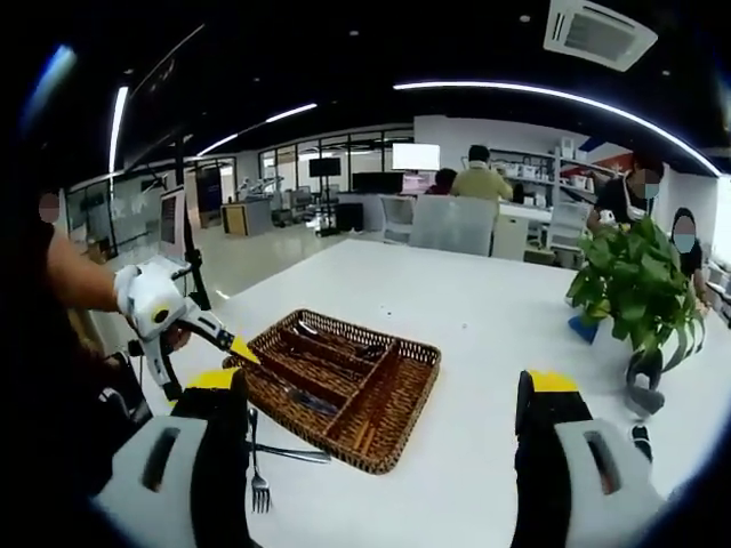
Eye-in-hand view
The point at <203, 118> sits 3.5 metres from the camera.
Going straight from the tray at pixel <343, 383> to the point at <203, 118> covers 6.0 metres.
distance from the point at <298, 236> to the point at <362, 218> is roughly 1.4 metres
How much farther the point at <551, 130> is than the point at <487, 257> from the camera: 2.6 metres.
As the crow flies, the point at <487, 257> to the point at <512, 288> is 0.3 metres.
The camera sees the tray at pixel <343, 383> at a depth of 0.4 metres.
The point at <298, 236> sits 4.9 metres from the camera.
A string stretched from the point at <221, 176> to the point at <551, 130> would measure 8.6 metres.
